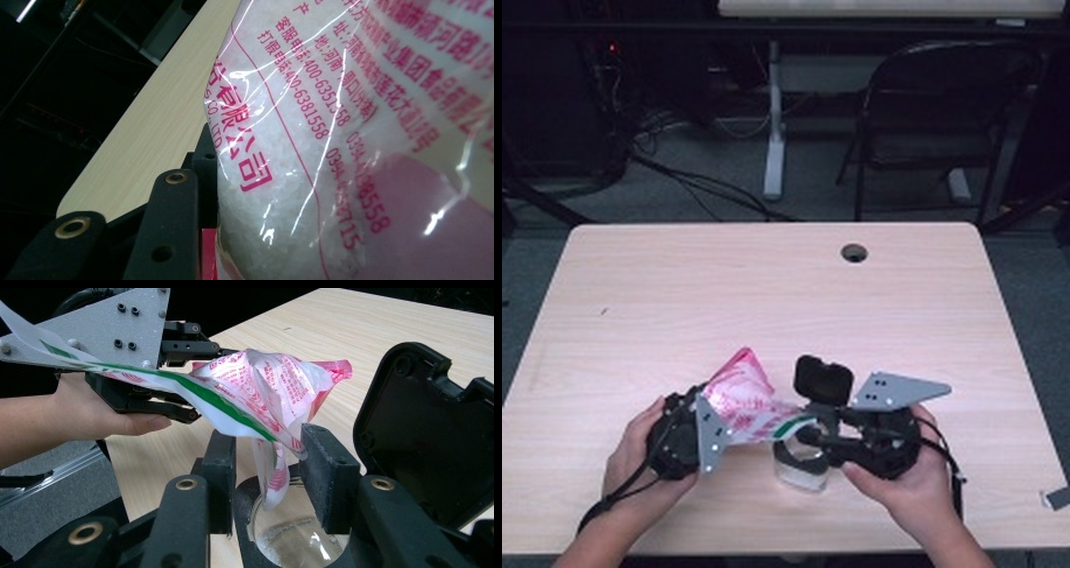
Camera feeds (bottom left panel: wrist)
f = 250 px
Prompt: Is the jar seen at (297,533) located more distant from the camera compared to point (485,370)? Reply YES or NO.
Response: NO

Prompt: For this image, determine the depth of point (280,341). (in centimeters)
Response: It's about 46.7 centimeters away.

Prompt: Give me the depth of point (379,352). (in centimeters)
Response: Somewhere near 38.4 centimeters.

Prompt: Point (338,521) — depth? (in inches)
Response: About 3.1 inches from the camera.

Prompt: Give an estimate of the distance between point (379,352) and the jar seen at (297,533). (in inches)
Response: Best guess: 12.2 inches.

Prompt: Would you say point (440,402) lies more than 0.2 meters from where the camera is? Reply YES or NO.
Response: NO

